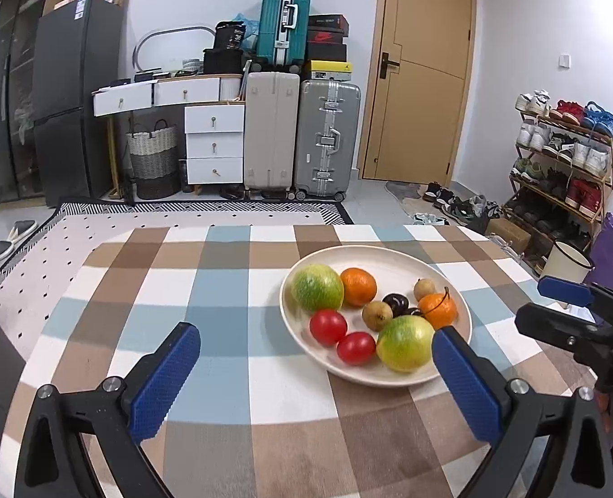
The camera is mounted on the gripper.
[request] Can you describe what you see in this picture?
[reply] A round plate of fruit and tomatoes sits on a checked tablecloth between black and blue gripper fingers, with suitcases, a white desk, a door and a shoe rack in the background.
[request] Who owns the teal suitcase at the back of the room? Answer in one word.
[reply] Unknown
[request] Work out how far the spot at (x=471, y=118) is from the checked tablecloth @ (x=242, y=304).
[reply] About 9.2 feet.
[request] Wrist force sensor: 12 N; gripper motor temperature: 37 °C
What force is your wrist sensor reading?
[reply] My wrist force sensor reads 12 N.
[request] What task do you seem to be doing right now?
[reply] I seem to be handling the items on the plate, either picking them up or placing them there.
